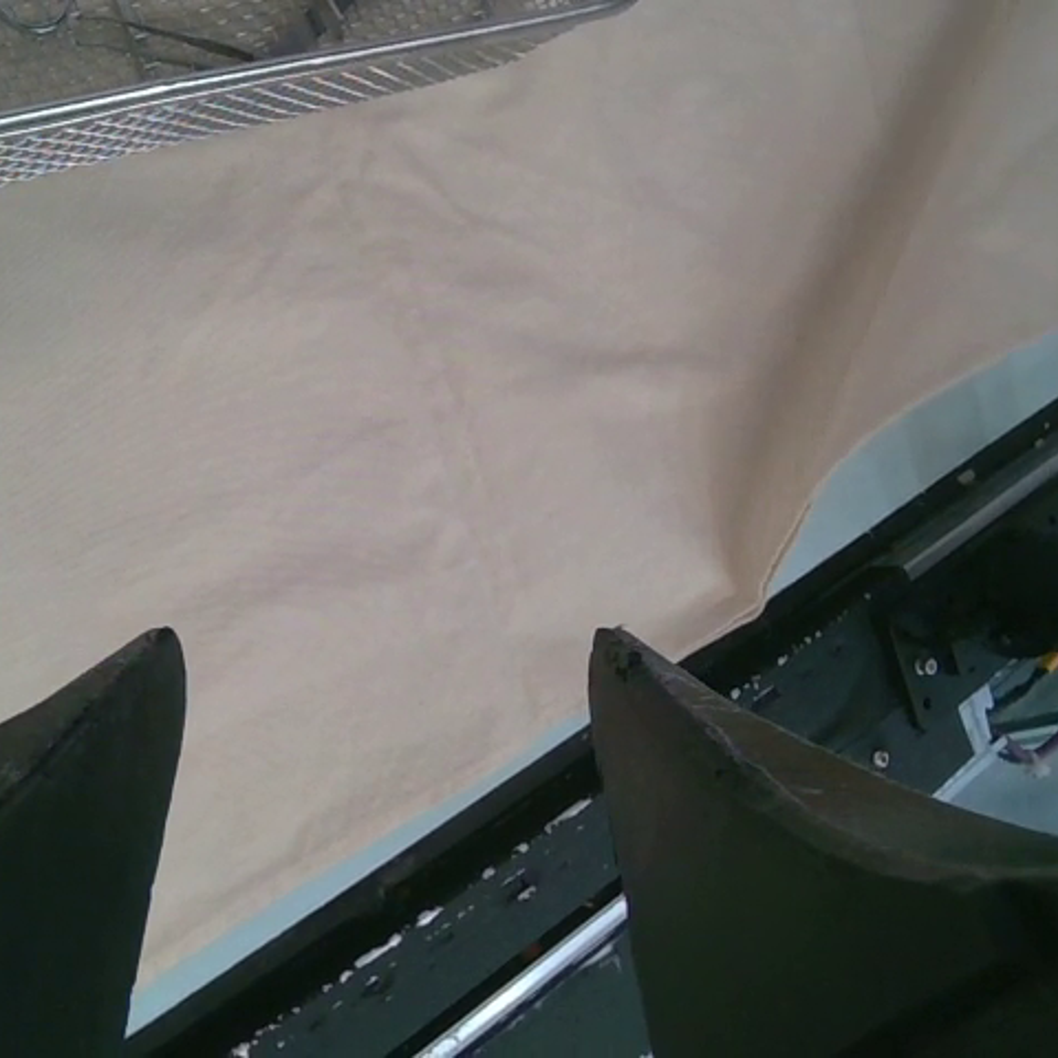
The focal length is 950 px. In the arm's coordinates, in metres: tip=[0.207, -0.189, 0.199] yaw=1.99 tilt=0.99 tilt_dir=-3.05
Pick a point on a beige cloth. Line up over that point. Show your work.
Beige cloth: pixel (380, 391)
Going straight down, the gripper lands at: (145, 600)
Gap right in the picture ≈ 0.087 m
Gap up in the picture ≈ 0.076 m
Picture right, in the arm's axes = (cos(yaw), sin(yaw)) = (cos(1.99), sin(1.99)) = (-0.407, 0.913)
Picture up, in the arm's axes = (-sin(yaw), cos(yaw)) = (-0.913, -0.407)
Move = gap right × picture right + gap up × picture up = 0.087 × (-0.407, 0.913) + 0.076 × (-0.913, -0.407) = (-0.105, 0.048) m
New position = tip + move = (0.207, -0.189) + (-0.105, 0.048) = (0.102, -0.141) m
Distance to move = √((-0.105)² + 0.048²) = 0.115 m
Lined up already (within 0.02 m)? 0.115 ≥ 0.02, so no
